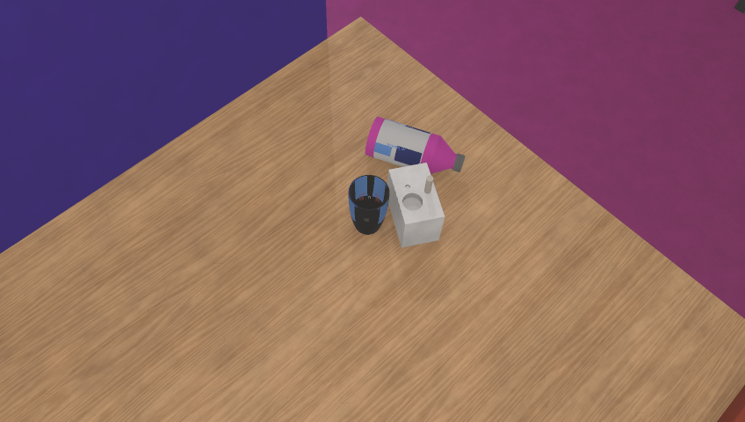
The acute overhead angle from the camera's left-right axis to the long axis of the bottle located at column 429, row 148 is 20°.
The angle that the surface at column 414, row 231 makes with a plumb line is 0°.
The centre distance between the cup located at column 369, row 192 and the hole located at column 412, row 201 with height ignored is 6.7 cm.
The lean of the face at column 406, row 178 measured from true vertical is 90°.
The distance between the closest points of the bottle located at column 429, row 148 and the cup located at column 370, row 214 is 8.1 cm.
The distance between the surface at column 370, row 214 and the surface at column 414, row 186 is 8.6 cm.
